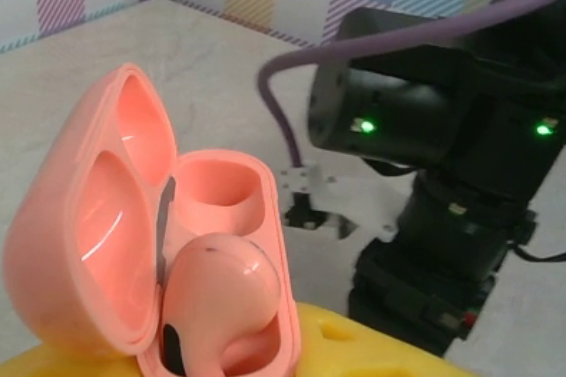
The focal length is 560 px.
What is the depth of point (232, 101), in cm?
65.0
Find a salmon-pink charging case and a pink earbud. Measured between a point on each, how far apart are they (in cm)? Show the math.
Salmon-pink charging case: pixel (69, 207), depth ≈ 6.2 cm
Pink earbud: pixel (222, 296), depth ≈ 7.1 cm
Offset across the image ≈ 2.1 cm
Depth offset = 7.1 − 6.2 = 0.9 cm
Distance = √(offset across the image² + depth offset²) = √(2.1² + 0.9²) = 2.3 cm
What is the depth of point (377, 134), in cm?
25.7
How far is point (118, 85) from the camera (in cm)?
8.6
